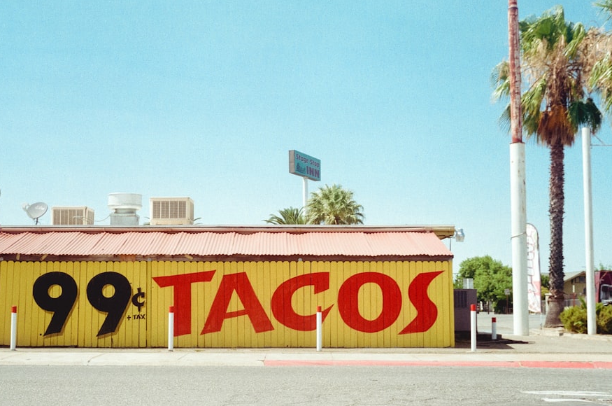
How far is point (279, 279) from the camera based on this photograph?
1768 centimetres

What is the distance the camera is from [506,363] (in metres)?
13.8

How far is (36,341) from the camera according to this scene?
1729 cm

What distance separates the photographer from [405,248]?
1798cm

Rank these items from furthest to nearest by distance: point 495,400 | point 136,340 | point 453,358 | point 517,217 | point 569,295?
point 569,295 > point 517,217 > point 136,340 > point 453,358 > point 495,400

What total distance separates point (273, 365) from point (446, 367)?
3403mm

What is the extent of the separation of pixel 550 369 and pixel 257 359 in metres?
5.91

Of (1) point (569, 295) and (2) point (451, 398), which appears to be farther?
(1) point (569, 295)

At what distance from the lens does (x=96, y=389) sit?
32.5ft

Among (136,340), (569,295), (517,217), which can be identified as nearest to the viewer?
(136,340)

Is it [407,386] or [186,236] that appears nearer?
[407,386]

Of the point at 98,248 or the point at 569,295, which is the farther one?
the point at 569,295

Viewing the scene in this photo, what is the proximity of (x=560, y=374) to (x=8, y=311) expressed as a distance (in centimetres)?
1331

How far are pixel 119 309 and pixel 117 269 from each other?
1.05m

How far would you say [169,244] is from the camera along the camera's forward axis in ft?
59.6

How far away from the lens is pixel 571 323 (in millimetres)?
22724

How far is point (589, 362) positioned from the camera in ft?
46.1

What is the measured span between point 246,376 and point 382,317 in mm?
6787

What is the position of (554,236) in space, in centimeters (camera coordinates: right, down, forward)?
(961, 131, 2643)

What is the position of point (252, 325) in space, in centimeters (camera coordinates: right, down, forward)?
(-139, 316, 1756)

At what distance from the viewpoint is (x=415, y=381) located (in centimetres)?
1088

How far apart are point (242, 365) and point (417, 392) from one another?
472cm

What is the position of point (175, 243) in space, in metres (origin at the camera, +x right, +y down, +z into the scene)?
(-3.52, 1.08, 18.26)
